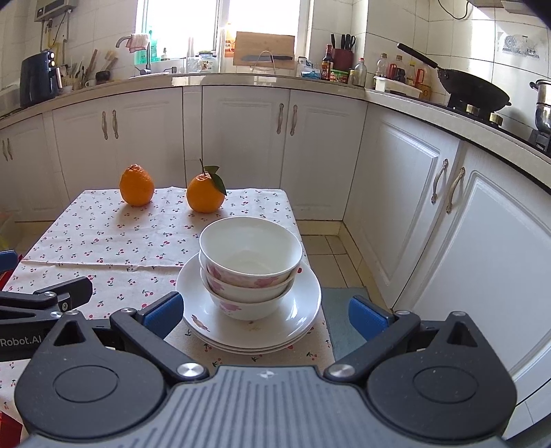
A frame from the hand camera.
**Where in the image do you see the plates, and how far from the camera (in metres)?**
(302, 309), 0.303 meters

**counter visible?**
yes

